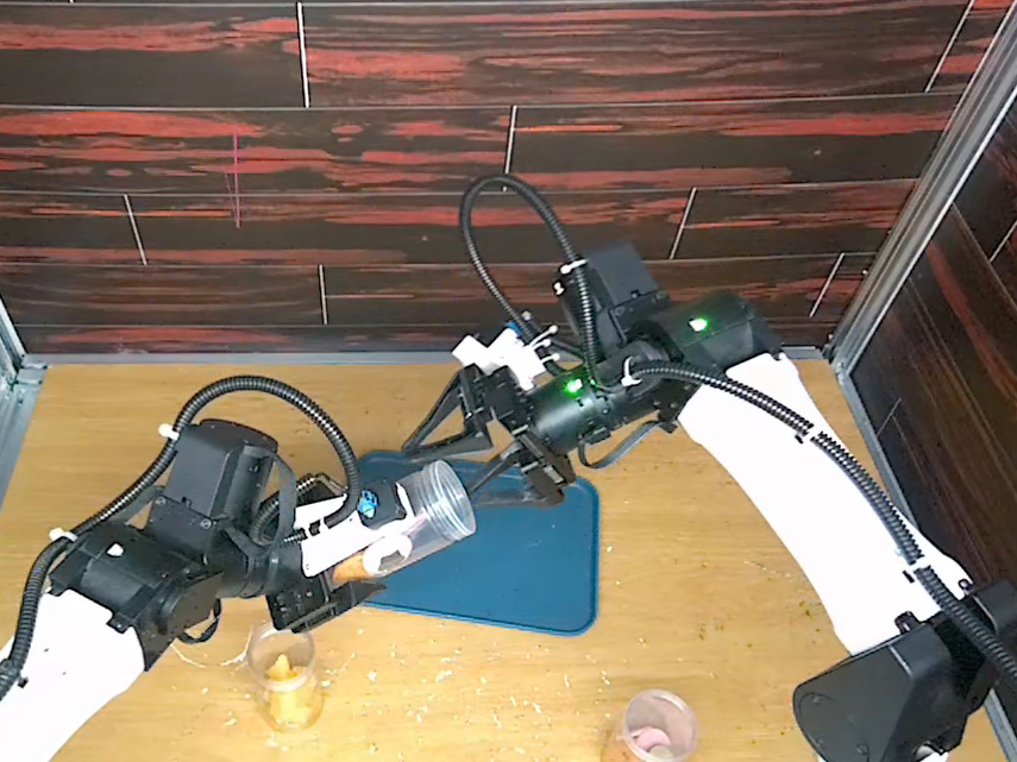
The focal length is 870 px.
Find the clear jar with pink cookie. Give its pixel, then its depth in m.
(655, 742), 0.837 m
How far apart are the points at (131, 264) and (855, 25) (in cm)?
86.1
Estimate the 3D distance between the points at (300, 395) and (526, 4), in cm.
53.8
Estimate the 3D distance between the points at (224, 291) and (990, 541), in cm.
95.8
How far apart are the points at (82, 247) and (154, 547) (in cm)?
66.8
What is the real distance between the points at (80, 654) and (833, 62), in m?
0.933
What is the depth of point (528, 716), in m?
0.902
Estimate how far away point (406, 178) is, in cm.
101.6
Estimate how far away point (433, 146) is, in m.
0.982
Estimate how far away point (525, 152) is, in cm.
99.1
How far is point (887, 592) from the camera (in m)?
0.479
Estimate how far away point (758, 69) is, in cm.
92.2
